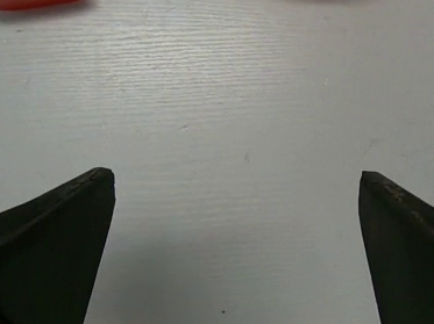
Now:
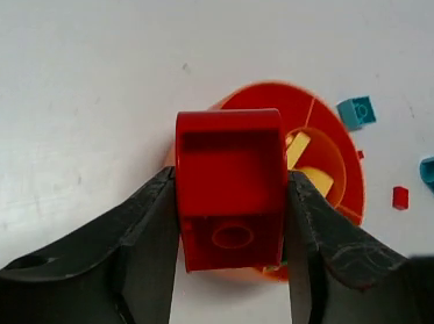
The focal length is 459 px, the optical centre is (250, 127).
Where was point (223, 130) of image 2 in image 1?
moved
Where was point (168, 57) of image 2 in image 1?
out of view
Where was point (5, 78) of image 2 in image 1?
out of view
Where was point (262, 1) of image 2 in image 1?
out of view
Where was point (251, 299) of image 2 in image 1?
[332, 4]
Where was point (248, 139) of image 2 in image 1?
moved
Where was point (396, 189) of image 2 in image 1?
out of view
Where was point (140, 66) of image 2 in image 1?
out of view
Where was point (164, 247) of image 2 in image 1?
on the gripper
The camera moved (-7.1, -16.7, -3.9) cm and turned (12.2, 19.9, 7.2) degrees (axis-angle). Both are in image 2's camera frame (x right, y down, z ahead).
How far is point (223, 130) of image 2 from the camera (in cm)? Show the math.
In image 1: it moved, so can't triangulate
Depth by eye ≈ 13.7 cm
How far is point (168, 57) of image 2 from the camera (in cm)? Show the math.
In image 1: out of view, so can't triangulate
Depth by eye ≈ 41.6 cm
